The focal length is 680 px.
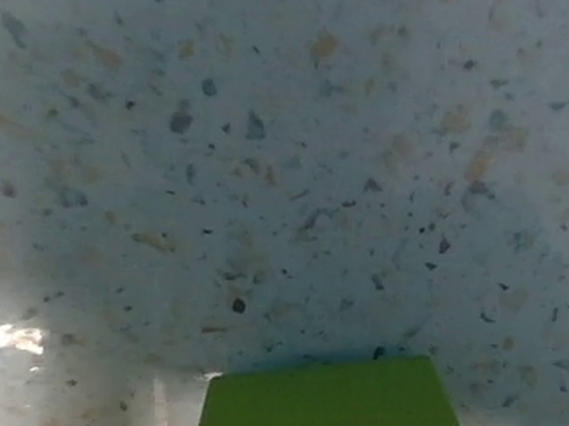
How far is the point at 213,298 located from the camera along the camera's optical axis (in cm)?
9.8

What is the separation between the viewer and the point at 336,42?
90mm

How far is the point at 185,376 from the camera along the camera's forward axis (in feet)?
0.33

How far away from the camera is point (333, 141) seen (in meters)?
0.09

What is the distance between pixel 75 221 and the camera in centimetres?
9.6

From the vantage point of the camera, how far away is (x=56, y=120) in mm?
93

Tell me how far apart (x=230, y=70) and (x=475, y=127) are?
34mm

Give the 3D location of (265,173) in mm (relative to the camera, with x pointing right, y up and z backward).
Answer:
(-2, 5, -94)

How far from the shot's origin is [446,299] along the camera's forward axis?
0.10m

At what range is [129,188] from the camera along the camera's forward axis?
95 mm

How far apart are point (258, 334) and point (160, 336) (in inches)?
0.56

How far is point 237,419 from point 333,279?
0.02 meters

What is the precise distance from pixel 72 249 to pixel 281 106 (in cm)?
3.5

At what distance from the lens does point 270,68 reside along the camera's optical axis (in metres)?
0.09

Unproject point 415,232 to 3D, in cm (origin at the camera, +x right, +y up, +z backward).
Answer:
(1.8, -0.3, -9.6)

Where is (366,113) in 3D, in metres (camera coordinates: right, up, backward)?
(0.011, 0.013, -0.092)

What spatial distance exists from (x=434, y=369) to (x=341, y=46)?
0.05m
